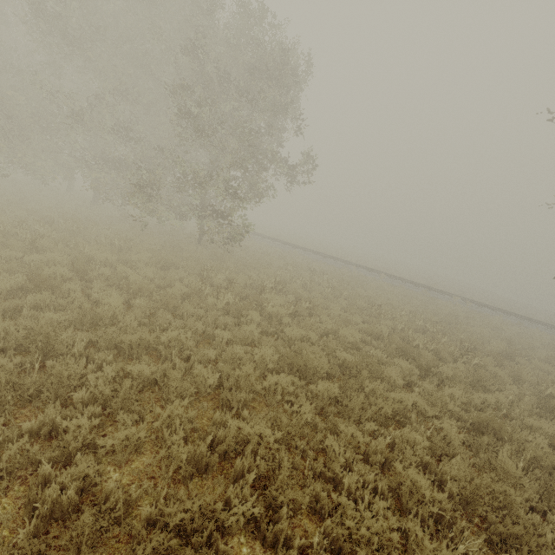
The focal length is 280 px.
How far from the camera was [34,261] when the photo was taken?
26.8 feet

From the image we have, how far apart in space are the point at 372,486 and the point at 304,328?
4.86 metres

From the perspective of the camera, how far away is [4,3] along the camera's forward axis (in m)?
16.0

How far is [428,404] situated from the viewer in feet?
19.7

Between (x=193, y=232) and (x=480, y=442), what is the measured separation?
18.5 metres

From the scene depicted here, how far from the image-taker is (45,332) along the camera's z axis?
15.5 feet

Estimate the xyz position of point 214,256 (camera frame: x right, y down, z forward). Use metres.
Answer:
(-3.32, -1.12, 14.66)

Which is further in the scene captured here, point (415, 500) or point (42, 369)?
point (42, 369)

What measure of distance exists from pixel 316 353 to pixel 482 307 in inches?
948

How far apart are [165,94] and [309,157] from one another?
339 inches

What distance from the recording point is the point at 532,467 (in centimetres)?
546

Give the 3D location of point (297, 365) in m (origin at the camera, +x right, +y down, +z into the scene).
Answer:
(0.44, 1.98, 6.25)

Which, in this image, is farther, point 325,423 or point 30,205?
point 30,205

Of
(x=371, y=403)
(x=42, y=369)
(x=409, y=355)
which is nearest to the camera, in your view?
(x=42, y=369)

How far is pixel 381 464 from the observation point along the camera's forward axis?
463 cm

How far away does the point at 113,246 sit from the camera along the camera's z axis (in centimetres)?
1127

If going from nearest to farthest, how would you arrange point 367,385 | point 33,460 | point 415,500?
point 33,460 < point 415,500 < point 367,385

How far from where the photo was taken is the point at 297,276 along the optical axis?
16016 mm

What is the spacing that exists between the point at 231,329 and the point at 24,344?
416cm

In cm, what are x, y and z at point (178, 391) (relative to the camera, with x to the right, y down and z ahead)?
(-167, 192, 466)

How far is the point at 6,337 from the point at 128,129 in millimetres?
12126

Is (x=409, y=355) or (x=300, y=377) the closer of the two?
(x=300, y=377)

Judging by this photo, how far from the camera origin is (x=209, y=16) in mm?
11852
